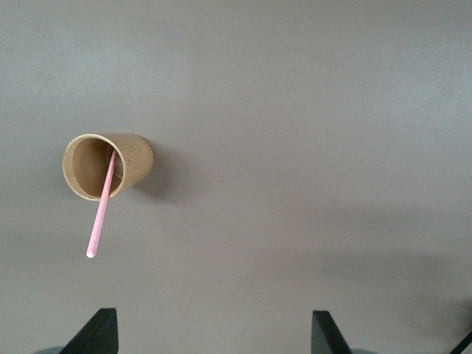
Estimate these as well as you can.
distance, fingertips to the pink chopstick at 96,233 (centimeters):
25
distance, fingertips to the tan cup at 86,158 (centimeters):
36
